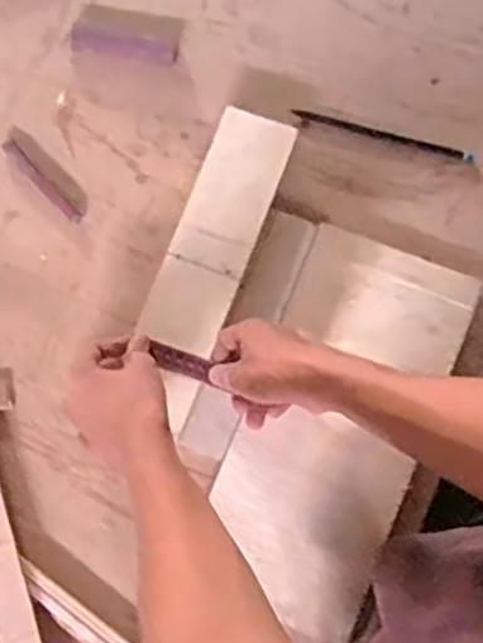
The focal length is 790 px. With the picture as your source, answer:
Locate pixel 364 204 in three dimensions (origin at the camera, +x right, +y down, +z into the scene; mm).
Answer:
(108, -105, 723)

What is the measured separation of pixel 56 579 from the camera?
64.5cm

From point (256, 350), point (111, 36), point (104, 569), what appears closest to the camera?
point (256, 350)

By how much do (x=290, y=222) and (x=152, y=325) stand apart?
0.492ft

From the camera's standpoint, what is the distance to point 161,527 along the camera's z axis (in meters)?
0.441

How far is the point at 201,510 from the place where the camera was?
470mm

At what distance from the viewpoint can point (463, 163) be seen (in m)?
0.723

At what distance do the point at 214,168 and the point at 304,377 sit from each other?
0.790 ft

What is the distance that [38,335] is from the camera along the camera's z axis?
0.686 m

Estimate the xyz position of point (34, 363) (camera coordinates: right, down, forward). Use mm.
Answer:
(-183, 37, 682)

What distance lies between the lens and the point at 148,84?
72.8 centimetres

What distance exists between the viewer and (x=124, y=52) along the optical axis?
72.8 centimetres

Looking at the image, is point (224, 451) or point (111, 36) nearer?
point (224, 451)

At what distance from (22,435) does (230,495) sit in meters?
0.187

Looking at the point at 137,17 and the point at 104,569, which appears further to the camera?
the point at 137,17

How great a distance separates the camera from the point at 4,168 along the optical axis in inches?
27.86

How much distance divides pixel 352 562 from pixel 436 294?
23.6cm

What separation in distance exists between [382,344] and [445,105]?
9.19 inches

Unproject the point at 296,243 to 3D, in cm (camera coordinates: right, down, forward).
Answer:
(4.6, -6.8, 69.4)

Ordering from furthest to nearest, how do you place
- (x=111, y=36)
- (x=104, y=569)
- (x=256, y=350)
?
(x=111, y=36) → (x=104, y=569) → (x=256, y=350)

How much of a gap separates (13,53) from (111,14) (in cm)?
9.9

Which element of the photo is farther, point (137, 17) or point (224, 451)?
point (137, 17)

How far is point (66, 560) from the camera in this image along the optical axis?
65.5 centimetres
